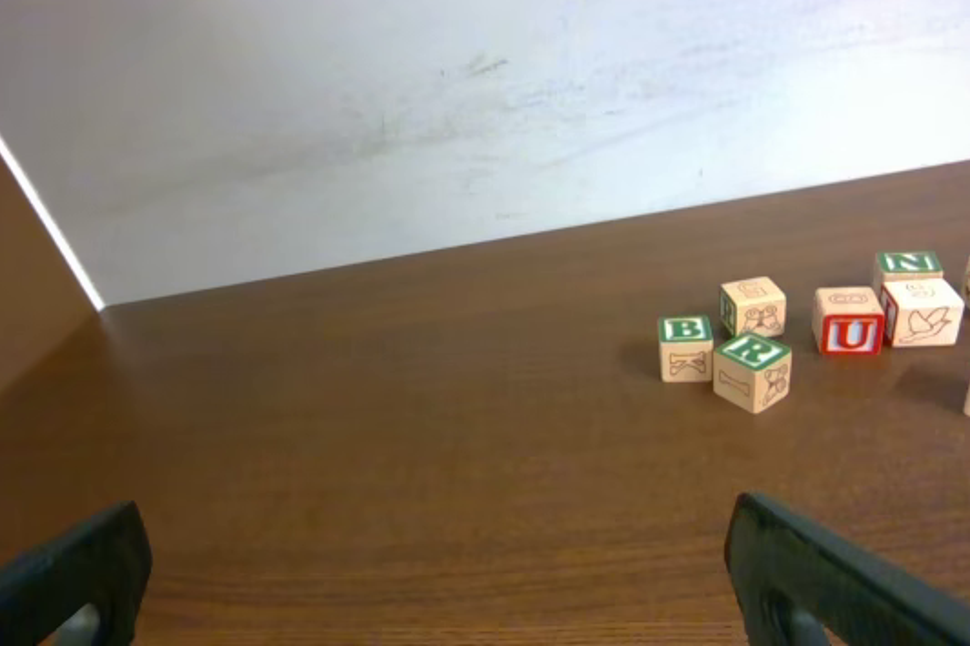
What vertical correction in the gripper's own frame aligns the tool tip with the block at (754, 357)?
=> 93 mm down.
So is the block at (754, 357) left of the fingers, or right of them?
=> Right.
